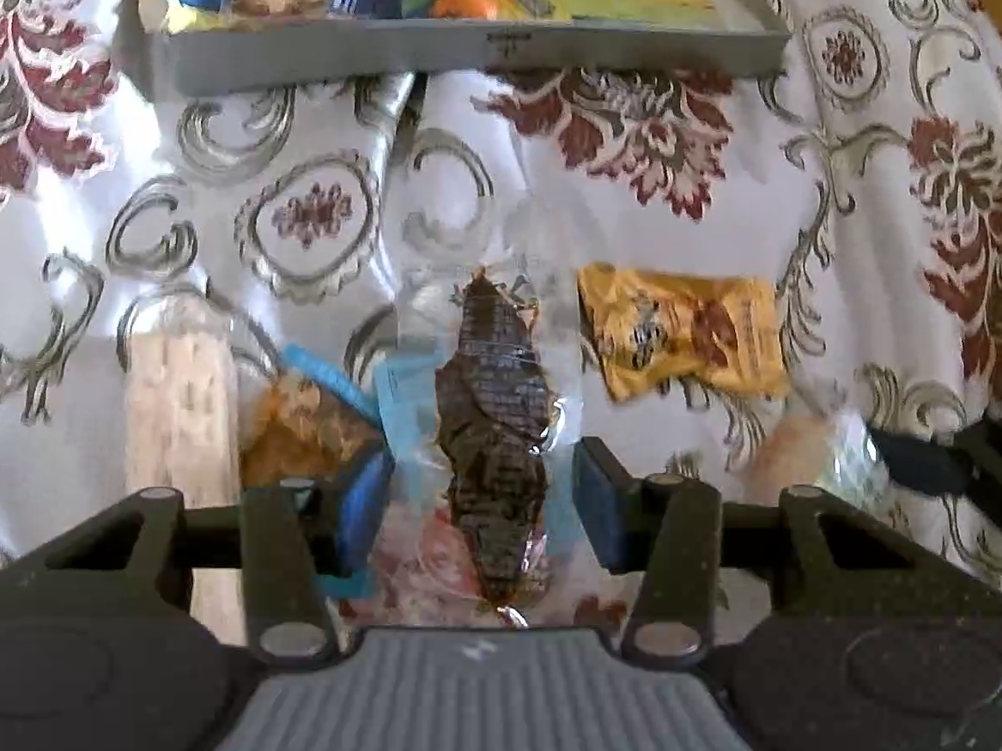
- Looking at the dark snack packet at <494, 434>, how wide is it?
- about 2.5 cm
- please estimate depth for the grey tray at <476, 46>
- about 30.0 cm
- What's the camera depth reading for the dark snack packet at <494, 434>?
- about 14.3 cm
